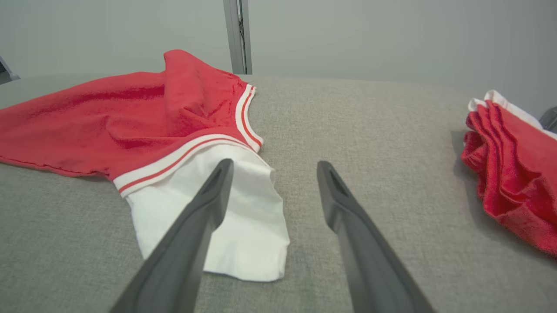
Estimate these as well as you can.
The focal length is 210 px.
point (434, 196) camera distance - 179 millimeters
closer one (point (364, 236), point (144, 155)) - point (364, 236)
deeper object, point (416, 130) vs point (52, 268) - point (416, 130)
